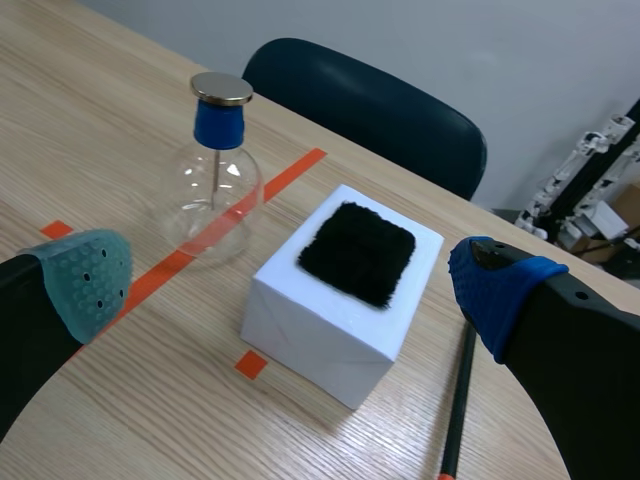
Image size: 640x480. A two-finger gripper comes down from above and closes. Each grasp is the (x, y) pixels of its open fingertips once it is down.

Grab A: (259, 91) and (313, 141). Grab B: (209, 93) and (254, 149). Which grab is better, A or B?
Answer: B

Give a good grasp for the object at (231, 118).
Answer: [[178, 125], [259, 123]]

